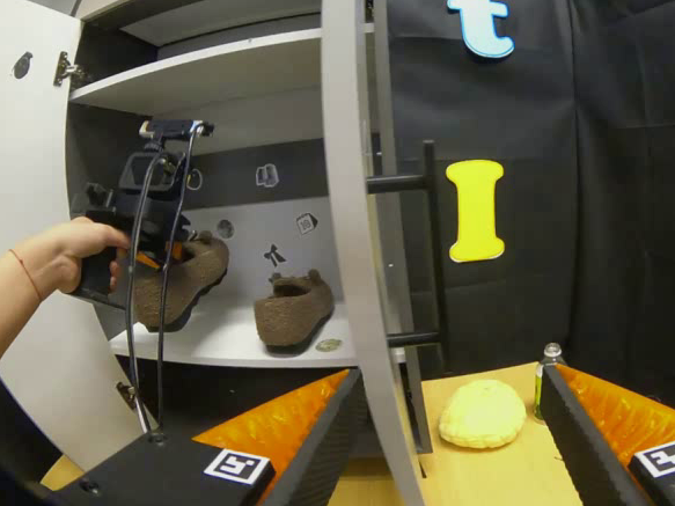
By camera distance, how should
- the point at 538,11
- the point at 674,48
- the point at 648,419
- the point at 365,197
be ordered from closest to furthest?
the point at 648,419 → the point at 365,197 → the point at 674,48 → the point at 538,11

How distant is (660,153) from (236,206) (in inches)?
39.26

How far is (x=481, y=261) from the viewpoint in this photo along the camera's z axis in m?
1.022

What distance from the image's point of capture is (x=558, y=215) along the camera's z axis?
0.988 meters

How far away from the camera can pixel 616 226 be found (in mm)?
823

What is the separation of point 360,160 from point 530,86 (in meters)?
1.064

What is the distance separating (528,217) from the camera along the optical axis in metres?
0.994

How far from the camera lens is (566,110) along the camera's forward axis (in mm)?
902

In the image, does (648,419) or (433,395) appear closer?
(648,419)

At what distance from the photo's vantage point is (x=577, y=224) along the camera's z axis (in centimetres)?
99.0

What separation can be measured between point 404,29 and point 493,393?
1087 millimetres

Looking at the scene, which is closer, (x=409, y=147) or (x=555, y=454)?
(x=555, y=454)

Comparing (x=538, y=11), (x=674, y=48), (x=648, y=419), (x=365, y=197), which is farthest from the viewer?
(x=538, y=11)

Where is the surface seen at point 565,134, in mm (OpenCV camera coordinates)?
(686, -409, 923)

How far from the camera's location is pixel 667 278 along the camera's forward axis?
651 millimetres

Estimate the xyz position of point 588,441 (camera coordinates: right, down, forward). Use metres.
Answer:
(0.063, 0.064, 0.073)

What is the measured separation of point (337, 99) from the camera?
5.74 inches

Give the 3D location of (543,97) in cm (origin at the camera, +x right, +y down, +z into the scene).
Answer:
(60.3, -53.5, 90.1)

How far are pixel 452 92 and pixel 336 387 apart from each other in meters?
1.011

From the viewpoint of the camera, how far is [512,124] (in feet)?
3.049

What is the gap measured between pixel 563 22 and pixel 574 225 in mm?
801

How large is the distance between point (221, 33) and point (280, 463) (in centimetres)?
80.8

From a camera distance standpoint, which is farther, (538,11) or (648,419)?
(538,11)
